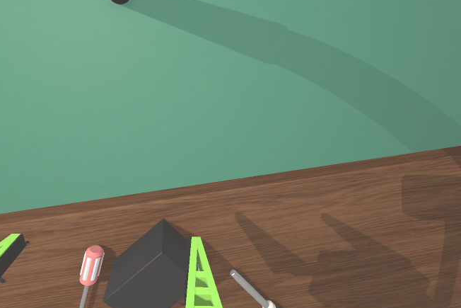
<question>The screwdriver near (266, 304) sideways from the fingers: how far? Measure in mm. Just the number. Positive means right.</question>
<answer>124</answer>
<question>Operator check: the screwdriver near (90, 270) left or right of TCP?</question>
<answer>left</answer>
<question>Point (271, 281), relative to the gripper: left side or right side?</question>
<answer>right</answer>
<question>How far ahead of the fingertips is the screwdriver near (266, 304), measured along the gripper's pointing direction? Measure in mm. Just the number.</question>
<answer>142</answer>
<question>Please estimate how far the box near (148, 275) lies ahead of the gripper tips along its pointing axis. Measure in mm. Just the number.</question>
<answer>90</answer>
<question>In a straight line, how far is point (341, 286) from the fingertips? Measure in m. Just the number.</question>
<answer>0.381</answer>
